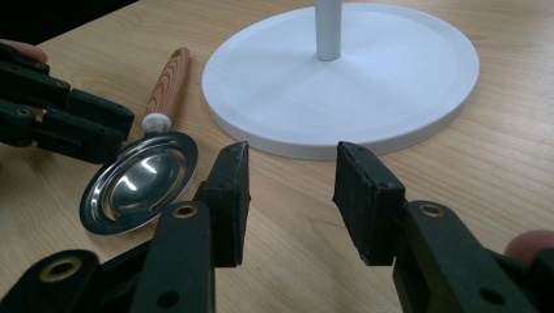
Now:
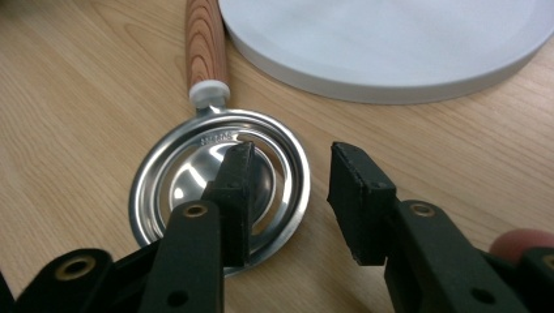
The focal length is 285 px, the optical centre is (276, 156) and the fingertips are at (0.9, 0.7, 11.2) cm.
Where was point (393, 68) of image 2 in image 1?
[344, 129]
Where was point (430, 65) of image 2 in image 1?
[373, 125]
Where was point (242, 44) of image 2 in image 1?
[218, 117]
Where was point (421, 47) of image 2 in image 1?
[367, 110]
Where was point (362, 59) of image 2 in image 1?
[318, 123]
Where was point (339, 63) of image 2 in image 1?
[298, 128]
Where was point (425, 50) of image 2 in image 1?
[370, 112]
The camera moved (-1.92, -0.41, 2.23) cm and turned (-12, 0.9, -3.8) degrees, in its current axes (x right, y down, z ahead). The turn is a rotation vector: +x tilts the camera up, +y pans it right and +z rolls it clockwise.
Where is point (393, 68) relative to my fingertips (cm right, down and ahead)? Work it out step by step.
Same point in image 1: (344, 129)
Lens distortion: small
Corrected for the turn = (344, 129) rotated by (12, -0.9, 3.8) degrees = (346, 72)
Disparity in x = 346 - 393 = -47 px
Pixels from centre = 346 - 276 = 70 px
Depth = (focal length * move right - pixels from centre * move ahead) / disparity = (285 * (-1.92) - 70 * 2.23) / (-47) = (-547.2 - 156.1) / (-47) = -703.3 / (-47) = 15.0 cm
Right of the camera = (x - centre x) * depth / focal length = (393 - 276) * 15.0 / 285 = 6.2 cm
Down from the camera = (y - centre y) * depth / focal length = (68 - 156) * 15.0 / 285 = -4.6 cm
From the fingertips = (right, down, depth) - fingertips = (6.2, -4.6, 15.0) - (0.9, 0.7, 11.2) = (5.3, -5.3, 3.8) cm
Between the fingers? no
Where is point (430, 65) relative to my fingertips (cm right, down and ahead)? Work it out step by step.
Same point in image 1: (373, 125)
Lens distortion: small
Corrected for the turn = (373, 125) rotated by (12, -0.9, 3.8) degrees = (376, 69)
Disparity in x = 376 - 430 = -54 px
Pixels from centre = 376 - 276 = 100 px
Depth = (focal length * move right - pixels from centre * move ahead) / disparity = (285 * (-1.92) - 100 * 2.23) / (-54) = (-547.2 - 223) / (-54) = -770.2 / (-54) = 14.3 cm
Right of the camera = (x - centre x) * depth / focal length = (430 - 276) * 14.3 / 285 = 7.7 cm
Down from the camera = (y - centre y) * depth / focal length = (65 - 156) * 14.3 / 285 = -4.6 cm
From the fingertips = (right, down, depth) - fingertips = (7.7, -4.6, 14.3) - (0.9, 0.7, 11.2) = (6.8, -5.3, 3.1) cm
Between the fingers? no
